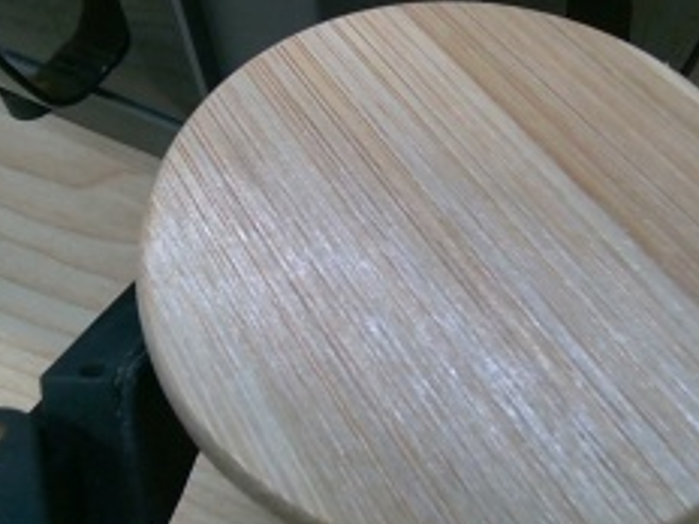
- camera to pixel (x=396, y=28) distance pls
- That's 82 mm.
- Give the depth of the lid at (x=477, y=284) relative to the camera.
- It's 65 mm away.
- Give the depth of pixel (x=115, y=275) relative to the camera.
- Around 183 mm.
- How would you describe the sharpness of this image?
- The image is rather soft and grainy, with little fine detail.
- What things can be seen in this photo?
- A round wooden disc, dark angular parts, a pale wood-grain surface
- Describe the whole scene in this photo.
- A round, light wooden disc with a striped grain fills most of the view, seen from above at an angle. Dark, angular parts sit at the lower left and along the top. A pale surface with a wood grain pattern shows behind them.
